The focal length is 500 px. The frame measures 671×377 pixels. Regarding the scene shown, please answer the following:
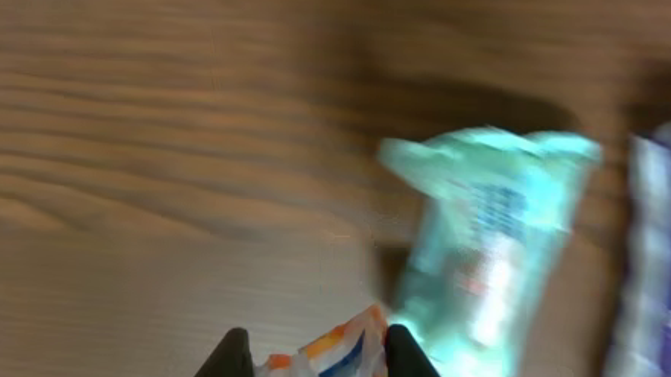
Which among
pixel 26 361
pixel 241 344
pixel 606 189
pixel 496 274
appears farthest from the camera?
pixel 26 361

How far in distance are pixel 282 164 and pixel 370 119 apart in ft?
0.148

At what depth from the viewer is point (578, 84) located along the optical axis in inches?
8.49

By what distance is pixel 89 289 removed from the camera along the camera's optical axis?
0.777 ft

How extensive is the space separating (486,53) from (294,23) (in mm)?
86

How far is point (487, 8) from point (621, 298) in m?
0.139

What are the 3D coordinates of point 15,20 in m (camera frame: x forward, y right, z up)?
(0.233, -0.157, 0.083)

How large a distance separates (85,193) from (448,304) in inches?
6.89

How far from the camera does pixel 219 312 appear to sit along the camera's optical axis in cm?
23.3

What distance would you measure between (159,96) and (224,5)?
5.3 cm

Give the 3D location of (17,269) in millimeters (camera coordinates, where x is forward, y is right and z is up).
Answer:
(239, -160, -41)

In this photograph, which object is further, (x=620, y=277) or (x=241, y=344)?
(x=620, y=277)

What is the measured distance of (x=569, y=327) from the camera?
0.725 ft

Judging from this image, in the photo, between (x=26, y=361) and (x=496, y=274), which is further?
(x=26, y=361)

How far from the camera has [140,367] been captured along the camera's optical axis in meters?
0.237

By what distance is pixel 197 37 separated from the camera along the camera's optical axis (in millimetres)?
227

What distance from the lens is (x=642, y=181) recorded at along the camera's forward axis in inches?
7.49

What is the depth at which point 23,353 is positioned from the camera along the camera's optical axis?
24.1 cm

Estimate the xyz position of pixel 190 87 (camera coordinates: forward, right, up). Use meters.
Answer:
(0.228, -0.068, 0.047)

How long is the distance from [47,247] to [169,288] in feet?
0.216

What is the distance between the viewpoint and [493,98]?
21.9 centimetres

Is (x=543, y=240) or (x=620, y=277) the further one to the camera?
(x=620, y=277)

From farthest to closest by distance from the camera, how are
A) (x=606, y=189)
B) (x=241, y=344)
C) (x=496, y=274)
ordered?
1. (x=606, y=189)
2. (x=496, y=274)
3. (x=241, y=344)
